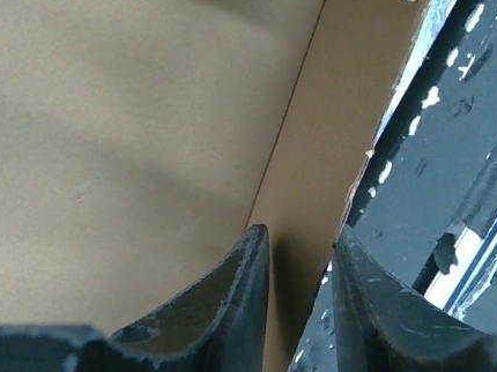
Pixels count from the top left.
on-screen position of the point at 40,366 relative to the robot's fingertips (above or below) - Below
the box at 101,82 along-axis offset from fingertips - 1.6 inches
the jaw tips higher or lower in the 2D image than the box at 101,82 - Lower
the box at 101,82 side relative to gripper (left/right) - Left
